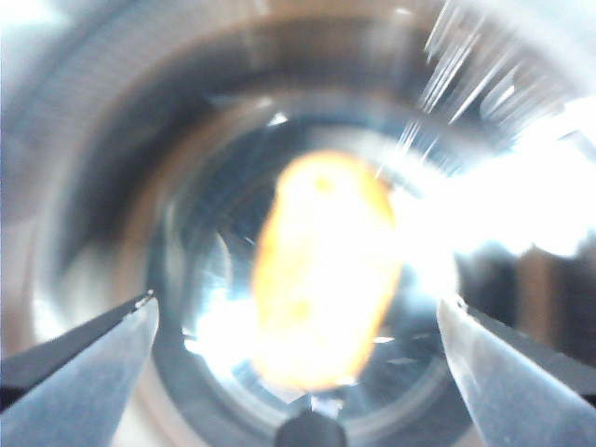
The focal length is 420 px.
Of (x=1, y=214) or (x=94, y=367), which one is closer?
(x=94, y=367)

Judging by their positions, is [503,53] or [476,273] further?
[476,273]

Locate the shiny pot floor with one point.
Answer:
(113, 140)

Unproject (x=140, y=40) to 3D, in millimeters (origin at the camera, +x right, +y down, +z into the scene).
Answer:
(-68, -75, 173)

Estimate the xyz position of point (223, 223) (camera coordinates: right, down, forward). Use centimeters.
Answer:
(-4.2, 0.1, 21.2)

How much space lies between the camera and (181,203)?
0.205 metres

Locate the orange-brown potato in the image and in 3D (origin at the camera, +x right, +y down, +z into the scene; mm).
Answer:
(321, 280), at (6, 22, 156)

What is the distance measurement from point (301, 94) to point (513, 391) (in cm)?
16.3

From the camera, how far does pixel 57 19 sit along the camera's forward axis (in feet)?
0.540

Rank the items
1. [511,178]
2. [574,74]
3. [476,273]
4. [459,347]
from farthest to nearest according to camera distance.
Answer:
[476,273] > [511,178] > [574,74] > [459,347]

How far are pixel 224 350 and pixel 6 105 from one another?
0.139m

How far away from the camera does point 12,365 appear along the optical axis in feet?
0.241

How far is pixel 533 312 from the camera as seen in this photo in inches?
7.18

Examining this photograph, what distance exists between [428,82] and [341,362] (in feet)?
0.405

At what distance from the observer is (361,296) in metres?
0.155

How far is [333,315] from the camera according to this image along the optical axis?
15.2cm

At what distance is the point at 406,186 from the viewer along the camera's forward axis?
0.207 metres

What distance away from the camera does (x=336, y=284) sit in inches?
6.13

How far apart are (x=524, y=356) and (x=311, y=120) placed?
0.503 ft
